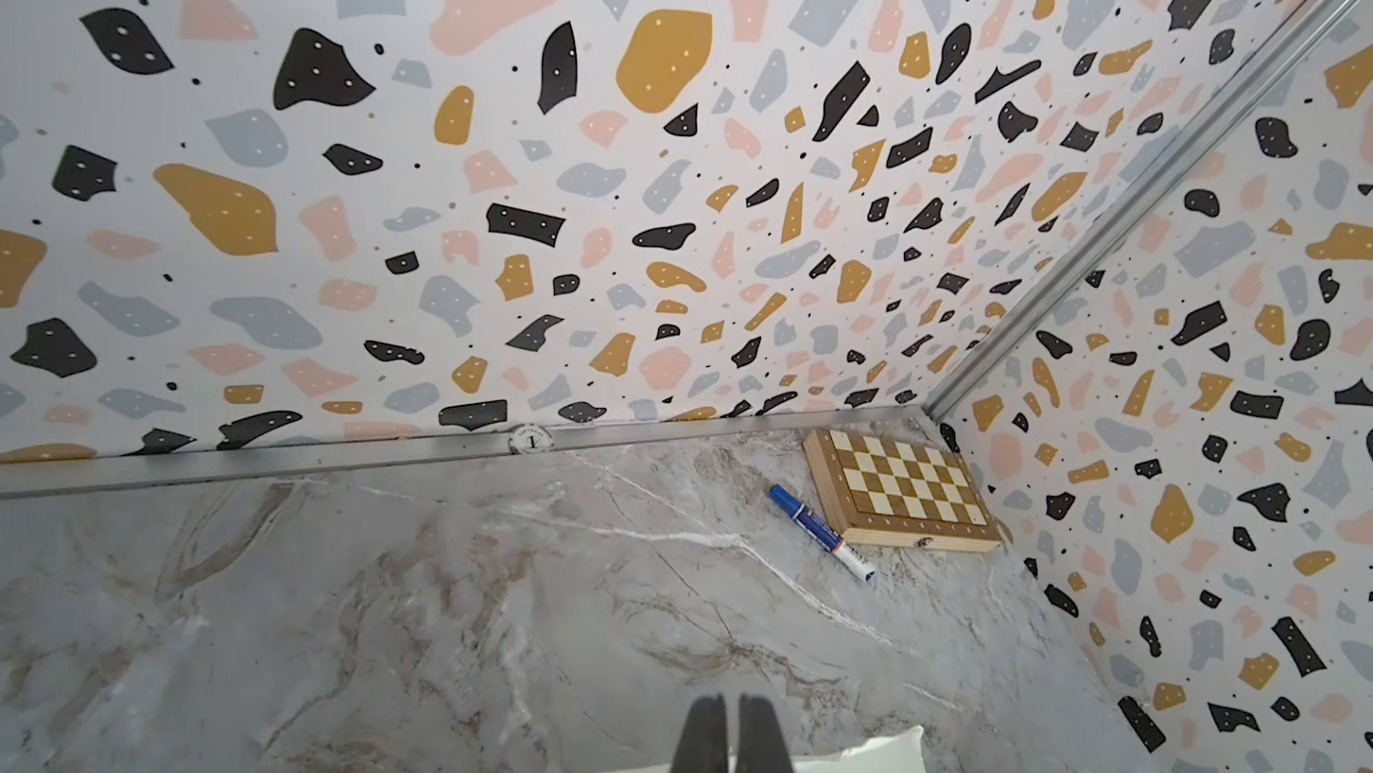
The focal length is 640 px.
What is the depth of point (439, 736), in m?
0.40
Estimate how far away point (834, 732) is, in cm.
53.0
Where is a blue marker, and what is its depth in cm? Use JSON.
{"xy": [799, 515], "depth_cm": 64.9}
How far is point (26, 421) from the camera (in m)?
0.38
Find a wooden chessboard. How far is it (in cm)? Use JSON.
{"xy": [900, 495], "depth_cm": 72.2}
